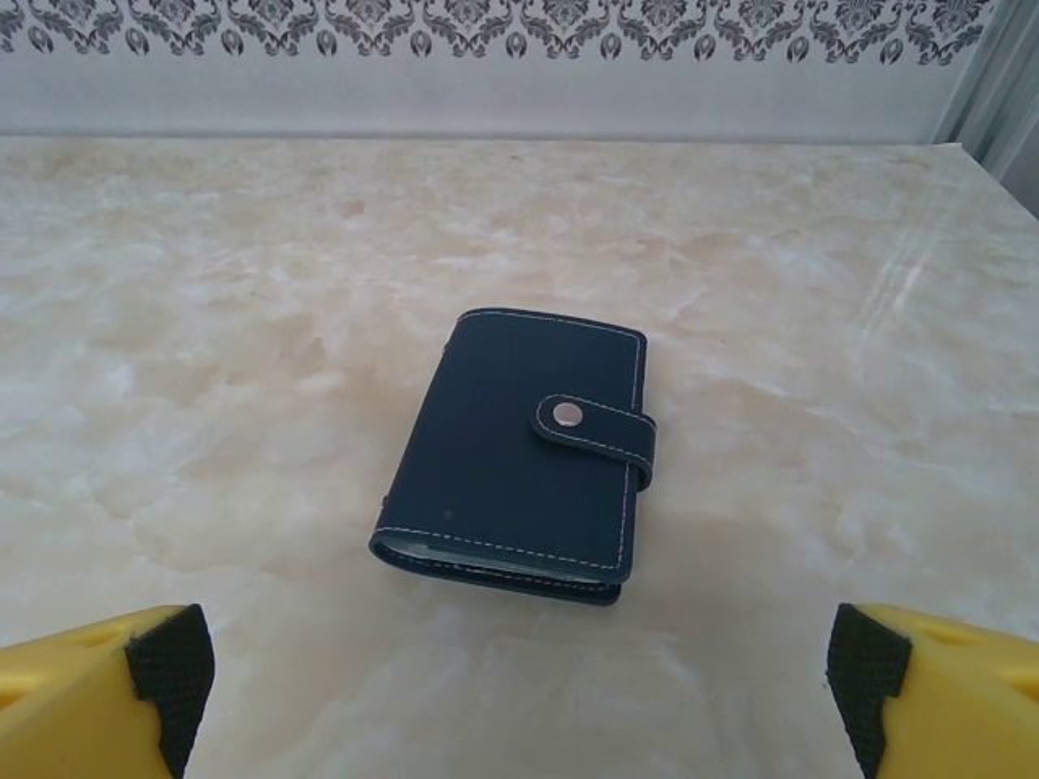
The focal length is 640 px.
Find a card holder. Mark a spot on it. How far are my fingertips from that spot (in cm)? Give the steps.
Where the fingertips would meet: at (524, 637), depth ~ 9.3 cm
Card holder: at (520, 455), depth ~ 20.3 cm
Ahead = object depth - fingertip depth = 20.3 - 9.3 = 11.0 cm
Right of the fingertips ~ 0.0 cm
Down from the fingertips ~ -1.7 cm
Total distance = sqrt(ahead**2 + right**2 + down**2) = sqrt(11.0**2 + 0.0**2 + (-1.7)**2) = 11.1 cm
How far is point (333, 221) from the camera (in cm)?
33.2
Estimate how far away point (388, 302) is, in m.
0.29
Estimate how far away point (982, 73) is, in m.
0.40
